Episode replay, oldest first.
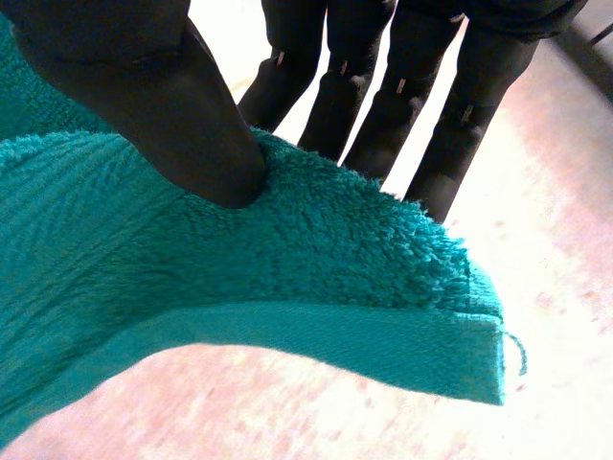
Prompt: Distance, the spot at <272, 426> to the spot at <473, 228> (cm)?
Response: 49.4

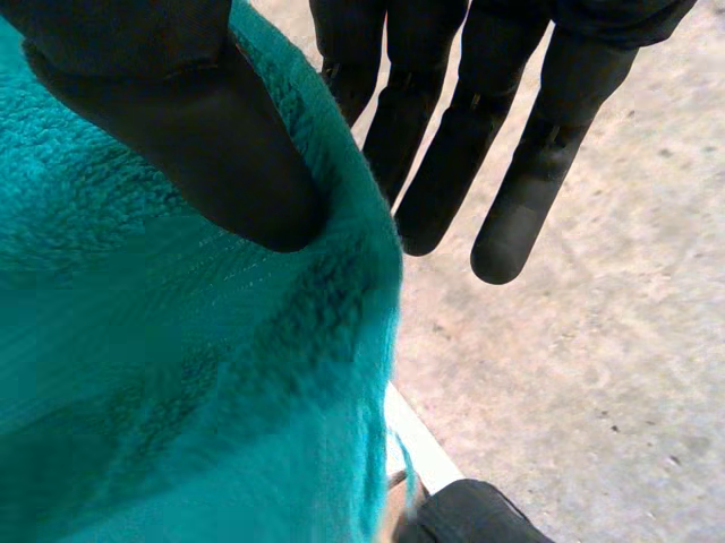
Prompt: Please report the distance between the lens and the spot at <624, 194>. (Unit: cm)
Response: 50.8

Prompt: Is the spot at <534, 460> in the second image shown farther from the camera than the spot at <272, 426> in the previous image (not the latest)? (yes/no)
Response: yes

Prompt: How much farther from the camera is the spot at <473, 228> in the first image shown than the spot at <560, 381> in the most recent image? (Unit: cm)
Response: 14.4

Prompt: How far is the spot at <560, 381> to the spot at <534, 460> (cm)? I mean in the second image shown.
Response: 11.8

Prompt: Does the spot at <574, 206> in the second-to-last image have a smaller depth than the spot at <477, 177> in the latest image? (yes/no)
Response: no

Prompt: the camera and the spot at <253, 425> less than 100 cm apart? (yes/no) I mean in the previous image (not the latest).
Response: yes

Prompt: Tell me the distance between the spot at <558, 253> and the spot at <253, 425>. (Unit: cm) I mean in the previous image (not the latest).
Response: 66.2

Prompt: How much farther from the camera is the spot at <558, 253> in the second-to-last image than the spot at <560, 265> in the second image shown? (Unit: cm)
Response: 19.9

